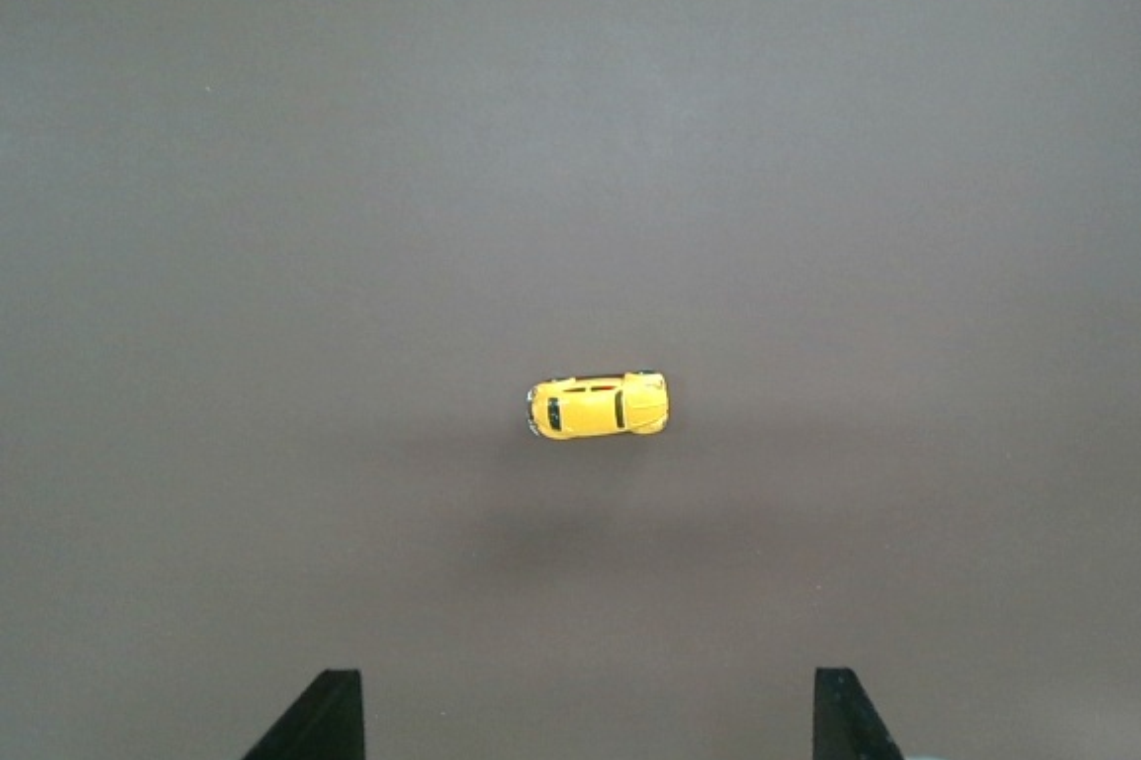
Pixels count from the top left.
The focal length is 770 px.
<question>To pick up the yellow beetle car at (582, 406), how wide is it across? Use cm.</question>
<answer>4.4 cm</answer>
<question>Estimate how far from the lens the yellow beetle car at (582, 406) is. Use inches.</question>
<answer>22.9 in</answer>
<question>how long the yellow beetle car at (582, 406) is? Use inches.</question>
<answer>4.2 in</answer>
